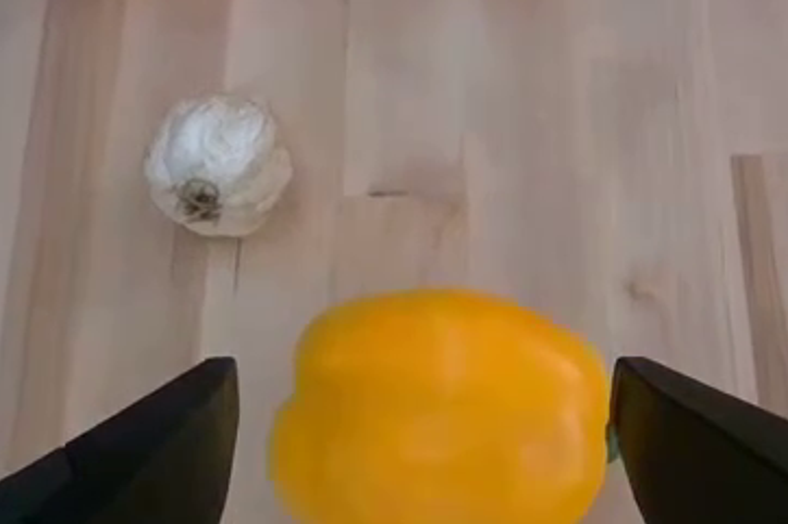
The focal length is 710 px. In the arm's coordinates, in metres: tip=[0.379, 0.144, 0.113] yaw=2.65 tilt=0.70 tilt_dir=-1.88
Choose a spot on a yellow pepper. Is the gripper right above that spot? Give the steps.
Yellow pepper: pixel (438, 453)
Where the gripper would land: (460, 432)
Error right in the picture ~ -0.006 m
Error up in the picture ~ -0.004 m
Picture right, in the arm's axes = (cos(yaw), sin(yaw)) = (cos(2.65), sin(2.65)) = (-0.882, 0.472)
Picture up, in the arm's axes = (-sin(yaw), cos(yaw)) = (-0.472, -0.882)
Move = error right * picture right + error up * picture up = -0.006 * (-0.882, 0.472) + (-0.004) * (-0.472, -0.882) = (0.007, 0.001) m
New position = tip + move = (0.379, 0.144) + (0.007, 0.001) = (0.386, 0.145) m
Distance to move = sqrt(0.007**2 + 0.001**2) = 0.007 m
Lined up (within 0.02 m)? 0.007 < 0.02, so yes
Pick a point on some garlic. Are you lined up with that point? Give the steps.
Garlic: pixel (216, 159)
Where the gripper would land: (460, 432)
Error right in the picture ~ -0.070 m
Error up in the picture ~ 0.083 m
Picture right, in the arm's axes = (cos(yaw), sin(yaw)) = (cos(2.65), sin(2.65)) = (-0.882, 0.472)
Picture up, in the arm's axes = (-sin(yaw), cos(yaw)) = (-0.472, -0.882)
Move = error right * picture right + error up * picture up = -0.070 * (-0.882, 0.472) + 0.083 * (-0.472, -0.882) = (0.023, -0.106) m
New position = tip + move = (0.379, 0.144) + (0.023, -0.106) = (0.402, 0.038) m
Distance to move = sqrt(0.023**2 + (-0.106)**2) = 0.108 m
Lined up (within 0.02 m)? 0.108 >= 0.02, so no
